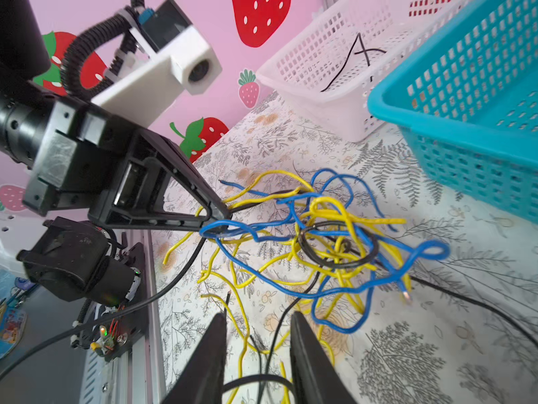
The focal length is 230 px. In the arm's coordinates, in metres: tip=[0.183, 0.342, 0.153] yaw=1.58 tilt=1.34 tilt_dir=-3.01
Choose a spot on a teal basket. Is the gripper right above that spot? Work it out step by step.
Teal basket: at (483, 98)
Going straight down, the gripper lands at: (341, 390)
Offset right in the image ≈ 0.224 m
Offset up in the image ≈ 0.209 m
Image right, in the arm's axes = (cos(yaw), sin(yaw)) = (cos(1.58), sin(1.58)) = (-0.009, 1.000)
Image up, in the arm's axes = (-sin(yaw), cos(yaw)) = (-1.000, -0.009)
Move = offset right · image right + offset up · image up = 0.224 · (-0.009, 1.000) + 0.209 · (-1.000, -0.009) = (-0.211, 0.222) m
Goal = tip + move = (0.183, 0.342) + (-0.211, 0.222) = (-0.028, 0.564) m
Length of the move = √((-0.211)² + 0.222²) = 0.306 m
Lined up (within 0.02 m)? 0.306 ≥ 0.02, so no
